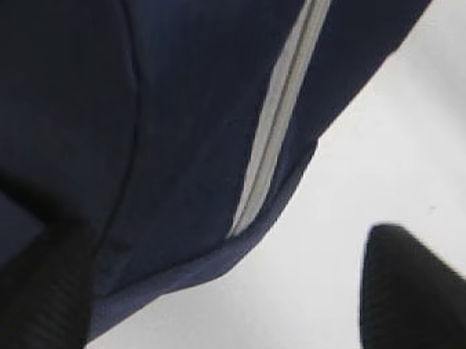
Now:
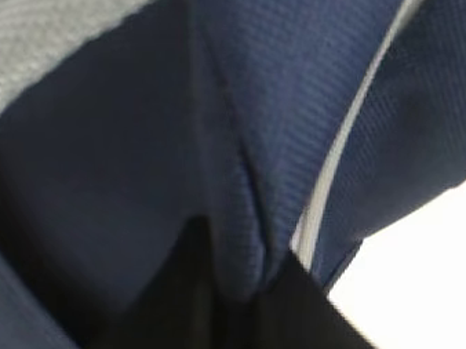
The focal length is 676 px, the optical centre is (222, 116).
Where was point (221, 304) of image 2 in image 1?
on the gripper
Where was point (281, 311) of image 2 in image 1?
on the gripper
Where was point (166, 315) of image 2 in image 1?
on the gripper
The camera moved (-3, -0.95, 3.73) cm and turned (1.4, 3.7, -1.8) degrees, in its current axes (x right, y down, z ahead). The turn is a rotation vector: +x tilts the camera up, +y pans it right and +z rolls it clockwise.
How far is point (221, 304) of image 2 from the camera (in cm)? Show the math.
Same point in image 1: it moves with the camera, so can't triangulate
Estimated depth ≈ 10.1 cm
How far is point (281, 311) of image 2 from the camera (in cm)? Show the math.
Same point in image 1: it moves with the camera, so can't triangulate
Estimated depth ≈ 8.6 cm
